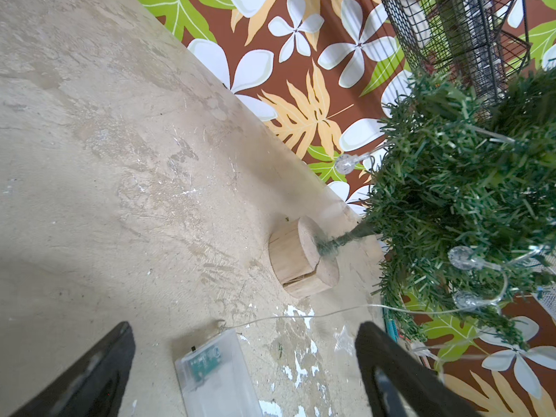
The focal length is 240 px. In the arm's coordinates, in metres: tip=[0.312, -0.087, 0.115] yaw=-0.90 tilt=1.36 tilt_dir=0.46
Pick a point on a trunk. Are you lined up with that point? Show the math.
Trunk: pixel (364, 229)
Going straight down, the gripper lands at: (127, 381)
Error right in the image ~ 0.176 m
Error up in the image ~ 0.145 m
Image right, in the arm's axes = (cos(yaw), sin(yaw)) = (cos(-0.90), sin(-0.90)) = (0.622, -0.783)
Image up, in the arm's axes = (-sin(yaw), cos(yaw)) = (0.783, 0.622)
Move = error right * image right + error up * image up = 0.176 * (0.622, -0.783) + 0.145 * (0.783, 0.622) = (0.223, -0.048) m
New position = tip + move = (0.312, -0.087) + (0.223, -0.048) = (0.535, -0.135) m
Distance to move = sqrt(0.223**2 + (-0.048)**2) = 0.228 m
Lined up (within 0.02 m)? 0.228 >= 0.02, so no
